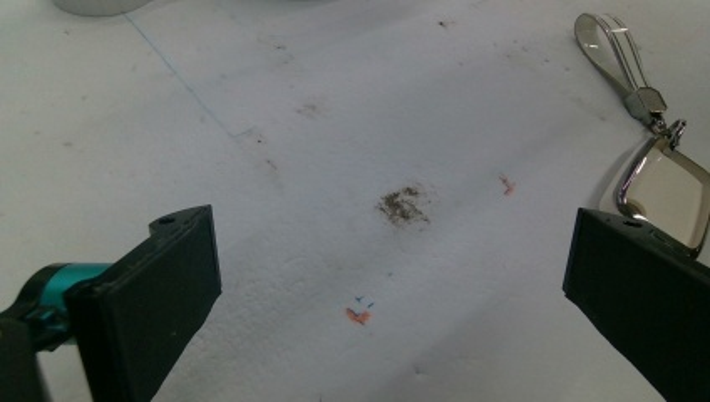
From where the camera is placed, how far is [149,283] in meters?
0.063

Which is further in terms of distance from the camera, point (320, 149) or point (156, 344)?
point (320, 149)

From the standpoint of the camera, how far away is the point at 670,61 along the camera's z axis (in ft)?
0.844

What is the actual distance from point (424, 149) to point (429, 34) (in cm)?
10.4

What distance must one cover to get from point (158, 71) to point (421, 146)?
14.8 cm

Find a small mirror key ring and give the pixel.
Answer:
[662,190]

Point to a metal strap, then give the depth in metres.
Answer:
[615,51], 0.227 metres

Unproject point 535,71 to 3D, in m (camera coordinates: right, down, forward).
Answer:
(0.116, -0.084, 0.233)

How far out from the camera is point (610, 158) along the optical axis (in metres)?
0.196

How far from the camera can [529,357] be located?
0.135 m

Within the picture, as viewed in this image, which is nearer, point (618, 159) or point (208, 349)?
point (208, 349)

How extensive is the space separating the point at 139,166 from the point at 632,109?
0.891 feet

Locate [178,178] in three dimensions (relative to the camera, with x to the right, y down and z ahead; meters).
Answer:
(-0.079, -0.010, 0.161)

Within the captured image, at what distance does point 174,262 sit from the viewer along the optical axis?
7.2 centimetres

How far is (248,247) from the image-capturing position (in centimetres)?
14.7

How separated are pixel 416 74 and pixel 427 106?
0.027m

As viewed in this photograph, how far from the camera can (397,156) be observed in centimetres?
18.1

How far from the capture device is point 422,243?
0.156 m

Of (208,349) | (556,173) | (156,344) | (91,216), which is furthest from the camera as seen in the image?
(556,173)
